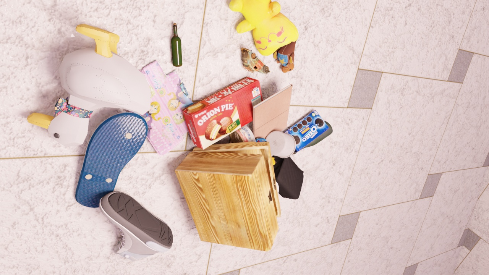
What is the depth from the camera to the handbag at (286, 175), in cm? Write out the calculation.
Edges: (289, 157), (289, 198)
Real span parallel to the image plane: about 14.7 cm
Span in pixels = 198 - 157 = 41 px
Focal length: about 350 px
Distance = focal length * real span / span in pixels = 350 * 14.7 / 41 = 125.5 cm
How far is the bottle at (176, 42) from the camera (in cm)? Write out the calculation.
Edges: (174, 23), (177, 66)
Real span parallel to the image plane: about 11.0 cm
Span in pixels = sqrt((177 - 174)^2 + (66 - 23)^2) = 43 px
Distance = focal length * real span / span in pixels = 350 * 11.0 / 43 = 89.5 cm
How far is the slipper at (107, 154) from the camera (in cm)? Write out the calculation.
Edges: (135, 113), (78, 202)
Real span parallel to the image plane: about 26.4 cm
Span in pixels = sqrt((135 - 78)^2 + (202 - 113)^2) = 106 px
Distance = focal length * real span / span in pixels = 350 * 26.4 / 106 = 87.2 cm
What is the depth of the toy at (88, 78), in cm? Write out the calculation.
Edges: (118, 35), (60, 143)
Real span parallel to the image plane: about 26.5 cm
Span in pixels = sqrt((118 - 60)^2 + (143 - 35)^2) = 123 px
Distance = focal length * real span / span in pixels = 350 * 26.5 / 123 = 75.4 cm
